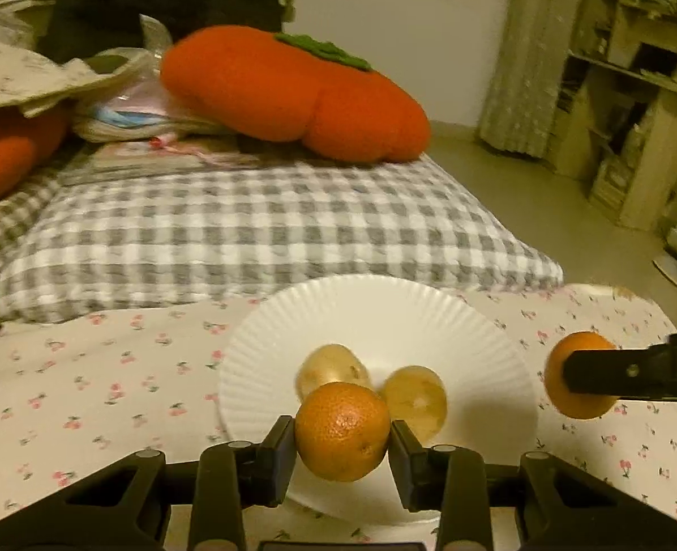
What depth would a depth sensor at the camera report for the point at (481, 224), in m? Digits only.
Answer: 0.438
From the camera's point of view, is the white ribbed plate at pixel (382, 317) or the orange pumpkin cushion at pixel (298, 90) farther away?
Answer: orange pumpkin cushion
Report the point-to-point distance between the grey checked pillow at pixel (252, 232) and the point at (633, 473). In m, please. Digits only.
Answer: 0.388
